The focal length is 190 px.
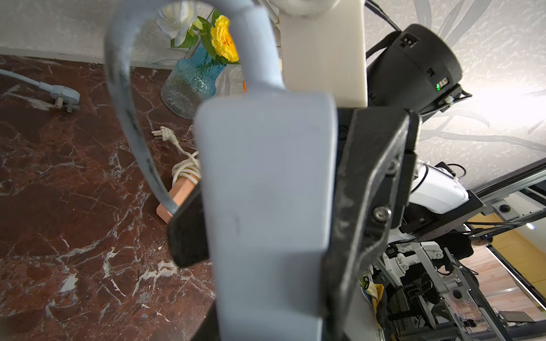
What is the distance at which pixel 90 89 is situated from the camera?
0.419 metres

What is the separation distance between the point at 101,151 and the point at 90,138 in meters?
0.030

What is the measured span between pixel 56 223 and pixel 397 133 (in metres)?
0.419

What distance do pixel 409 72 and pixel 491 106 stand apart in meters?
0.719

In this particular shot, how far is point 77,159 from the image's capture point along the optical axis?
333mm

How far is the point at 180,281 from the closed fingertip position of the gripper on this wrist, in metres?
0.339

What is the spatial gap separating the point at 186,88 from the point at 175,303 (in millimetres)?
493

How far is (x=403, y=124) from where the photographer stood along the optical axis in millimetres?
75

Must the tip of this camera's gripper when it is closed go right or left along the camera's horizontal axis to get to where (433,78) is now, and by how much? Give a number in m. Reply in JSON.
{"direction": "right", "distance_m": 0.120}

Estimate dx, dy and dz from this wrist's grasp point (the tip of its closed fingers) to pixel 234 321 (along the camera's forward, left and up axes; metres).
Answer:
(-0.041, 0.011, 0.010)

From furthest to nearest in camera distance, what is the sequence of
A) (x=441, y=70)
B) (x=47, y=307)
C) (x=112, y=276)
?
(x=112, y=276) → (x=47, y=307) → (x=441, y=70)

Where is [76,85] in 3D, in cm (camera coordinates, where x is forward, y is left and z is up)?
(40.2, 41.2, 16.7)

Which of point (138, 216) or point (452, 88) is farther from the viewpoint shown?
point (138, 216)

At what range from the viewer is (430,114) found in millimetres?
169

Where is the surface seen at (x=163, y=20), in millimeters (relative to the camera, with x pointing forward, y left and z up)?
(331, 187, 242)

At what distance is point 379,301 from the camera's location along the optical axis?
0.832 m

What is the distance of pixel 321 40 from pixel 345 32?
1.1 centimetres

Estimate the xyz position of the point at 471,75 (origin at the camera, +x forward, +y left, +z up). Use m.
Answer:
(0.567, -0.592, 0.261)

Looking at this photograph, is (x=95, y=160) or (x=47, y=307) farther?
(x=95, y=160)

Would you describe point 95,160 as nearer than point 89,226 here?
No

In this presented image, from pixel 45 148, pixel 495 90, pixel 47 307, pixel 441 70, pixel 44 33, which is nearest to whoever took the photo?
pixel 441 70

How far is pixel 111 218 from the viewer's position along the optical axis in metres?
0.327

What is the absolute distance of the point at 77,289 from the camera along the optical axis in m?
0.256

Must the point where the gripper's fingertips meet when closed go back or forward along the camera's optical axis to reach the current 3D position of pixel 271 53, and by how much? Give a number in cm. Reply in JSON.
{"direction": "back", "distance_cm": 4.7}

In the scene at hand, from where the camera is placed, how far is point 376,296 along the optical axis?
2.798 feet

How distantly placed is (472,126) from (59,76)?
1.091 m

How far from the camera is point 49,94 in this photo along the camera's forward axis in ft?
1.159
